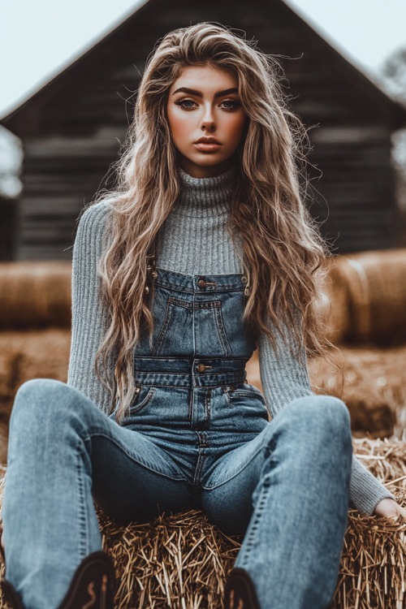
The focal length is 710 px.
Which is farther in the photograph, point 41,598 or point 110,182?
point 110,182

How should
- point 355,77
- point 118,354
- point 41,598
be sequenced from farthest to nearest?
point 355,77, point 118,354, point 41,598

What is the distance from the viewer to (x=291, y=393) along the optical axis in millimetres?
1930

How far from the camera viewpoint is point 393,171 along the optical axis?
7508 millimetres

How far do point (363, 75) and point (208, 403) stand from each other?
19.4 feet

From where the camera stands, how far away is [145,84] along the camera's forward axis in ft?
6.88

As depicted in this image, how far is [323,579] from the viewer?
4.52 ft

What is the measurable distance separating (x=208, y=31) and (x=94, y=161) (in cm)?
581

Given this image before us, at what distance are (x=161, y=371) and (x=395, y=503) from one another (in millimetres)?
710

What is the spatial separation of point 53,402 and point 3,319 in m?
5.76

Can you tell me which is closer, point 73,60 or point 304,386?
point 304,386

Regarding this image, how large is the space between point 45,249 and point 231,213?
6.06 m

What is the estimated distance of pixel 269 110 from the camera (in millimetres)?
2059

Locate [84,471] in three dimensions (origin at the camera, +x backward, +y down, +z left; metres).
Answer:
(-1.47, 0.35, 0.25)

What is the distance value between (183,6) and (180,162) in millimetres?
5977

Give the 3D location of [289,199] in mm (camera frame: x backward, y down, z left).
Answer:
(-2176, -324, -266)

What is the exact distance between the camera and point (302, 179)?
707 centimetres

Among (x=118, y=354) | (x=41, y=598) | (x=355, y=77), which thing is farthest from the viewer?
(x=355, y=77)

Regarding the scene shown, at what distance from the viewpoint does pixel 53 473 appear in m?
1.41

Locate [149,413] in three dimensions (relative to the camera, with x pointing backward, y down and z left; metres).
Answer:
(-1.86, 0.29, 0.14)

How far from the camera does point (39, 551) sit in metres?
1.33

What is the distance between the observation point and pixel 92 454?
61.3 inches

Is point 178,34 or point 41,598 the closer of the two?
point 41,598
